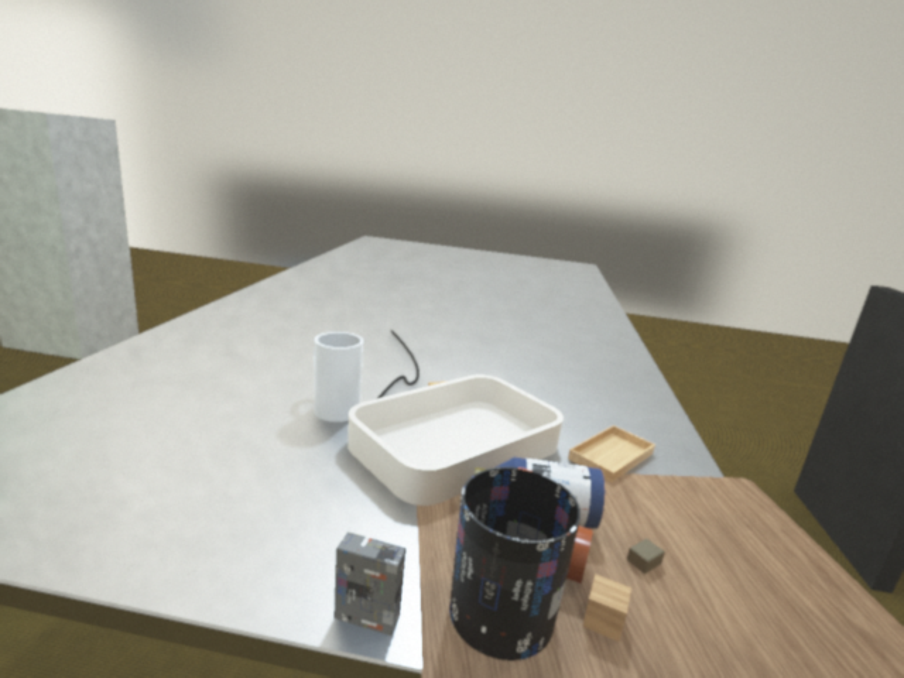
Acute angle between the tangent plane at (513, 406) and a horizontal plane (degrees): 89
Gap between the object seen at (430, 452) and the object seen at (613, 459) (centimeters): 2
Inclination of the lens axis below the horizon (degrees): 19
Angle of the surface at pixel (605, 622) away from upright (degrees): 0
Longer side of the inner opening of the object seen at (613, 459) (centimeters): 11
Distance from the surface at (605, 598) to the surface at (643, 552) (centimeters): 10
